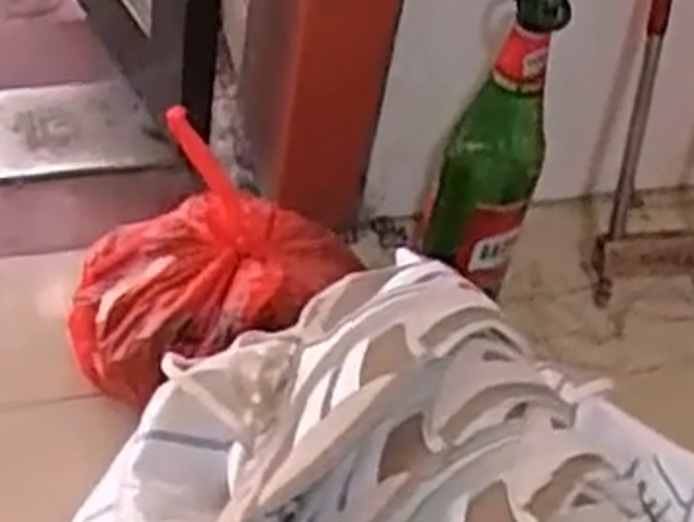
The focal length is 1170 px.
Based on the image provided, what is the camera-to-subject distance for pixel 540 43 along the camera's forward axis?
798mm

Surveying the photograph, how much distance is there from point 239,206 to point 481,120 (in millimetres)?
186

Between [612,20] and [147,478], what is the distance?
559mm

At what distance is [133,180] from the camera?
1006 mm

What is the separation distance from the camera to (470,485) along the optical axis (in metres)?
0.562

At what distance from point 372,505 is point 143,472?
15.4 cm

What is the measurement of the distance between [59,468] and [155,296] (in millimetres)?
134

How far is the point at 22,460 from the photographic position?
764 mm

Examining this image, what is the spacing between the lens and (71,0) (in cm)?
119.4

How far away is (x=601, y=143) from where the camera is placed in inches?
42.18

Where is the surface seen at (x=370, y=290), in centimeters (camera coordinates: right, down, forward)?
(1.2, 1.6, 64.1)

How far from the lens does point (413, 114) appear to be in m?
1.032

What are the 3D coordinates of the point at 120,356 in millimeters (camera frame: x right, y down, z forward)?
(-156, 66, 791)

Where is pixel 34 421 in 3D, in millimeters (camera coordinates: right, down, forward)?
(-212, 109, 777)

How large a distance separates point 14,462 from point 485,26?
0.512 m

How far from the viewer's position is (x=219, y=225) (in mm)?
830

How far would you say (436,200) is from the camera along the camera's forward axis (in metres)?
0.942
